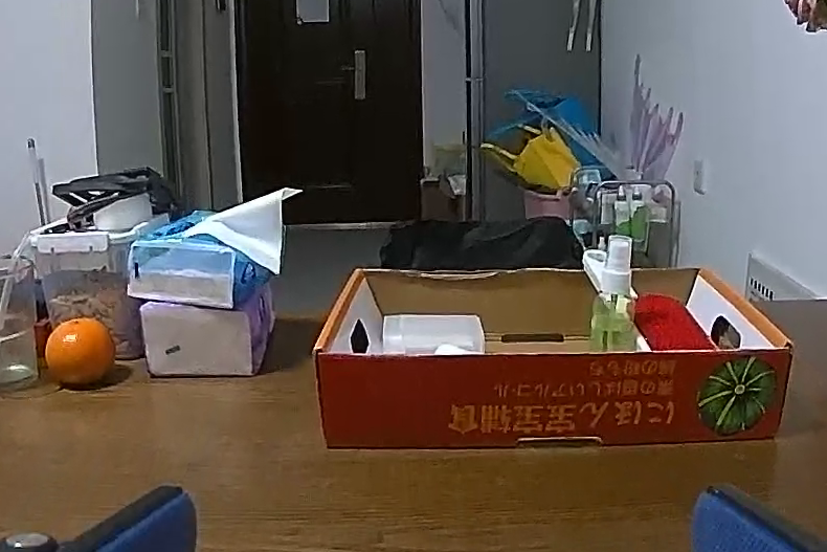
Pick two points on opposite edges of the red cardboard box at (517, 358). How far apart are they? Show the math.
Physical span ~ 32.3 cm
Endpoints: (315, 359), (791, 357)
Apparent span = sqrt((791 - 315)**2 + (359 - 357)**2) = 476 px
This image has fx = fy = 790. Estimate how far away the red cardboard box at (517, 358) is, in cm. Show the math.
Distance = focal length * physical span / apparent span = 790 * 32.3 / 476 = 53.6 cm
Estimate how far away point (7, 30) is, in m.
2.508
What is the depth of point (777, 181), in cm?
158.3
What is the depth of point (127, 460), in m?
0.504
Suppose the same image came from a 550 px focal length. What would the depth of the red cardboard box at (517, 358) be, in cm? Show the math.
Distance = focal length * physical span / apparent span = 550 * 32.3 / 476 = 37.3 cm
